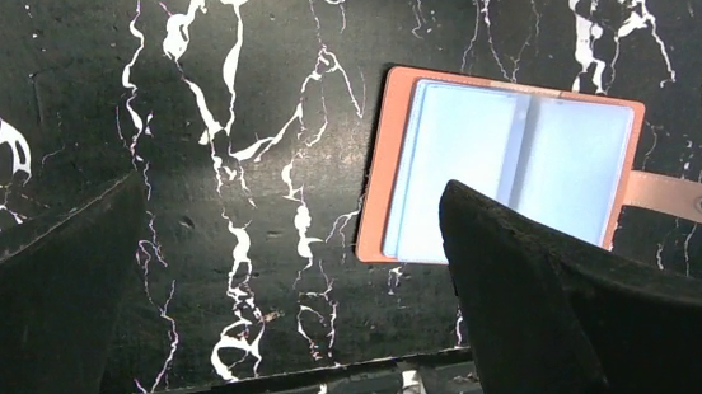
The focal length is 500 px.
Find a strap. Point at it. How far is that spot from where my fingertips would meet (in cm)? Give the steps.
Where the fingertips would meet: at (290, 190), depth ≈ 14.9 cm
Strap: at (682, 198), depth ≈ 27.8 cm
Ahead = object depth - fingertip depth = 27.8 - 14.9 = 12.9 cm
Right of the fingertips ≈ 22.0 cm
Down from the fingertips ≈ 2.2 cm
Distance = sqrt(ahead^2 + right^2 + down^2) = sqrt(12.9^2 + 22.0^2 + 2.2^2) = 25.6 cm
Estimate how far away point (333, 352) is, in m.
0.278
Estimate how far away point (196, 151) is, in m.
0.241
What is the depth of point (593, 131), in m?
0.273
